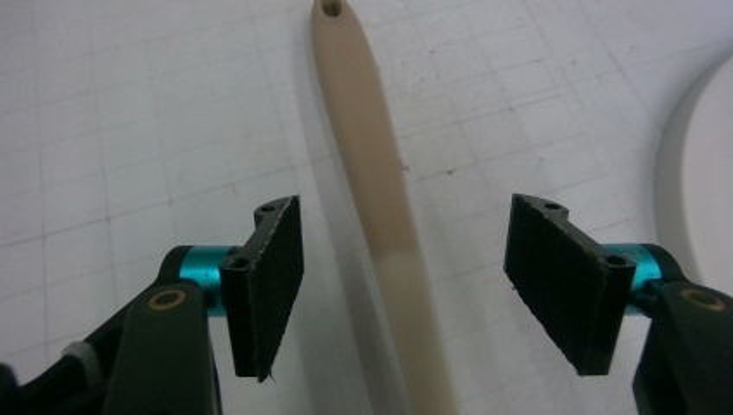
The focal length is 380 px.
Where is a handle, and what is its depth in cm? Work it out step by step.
Location: (381, 199)
Edge pixels: (359, 214), (409, 201)
Span in the image = √((409 - 359)² + (214 - 201)²) = 52 px
True span ≈ 1.8 cm
Distance = focal length × true span / span in the image = 380 × 1.8 / 52 = 13.2 cm
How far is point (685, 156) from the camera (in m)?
0.141
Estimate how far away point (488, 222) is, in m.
0.144
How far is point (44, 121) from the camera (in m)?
0.153
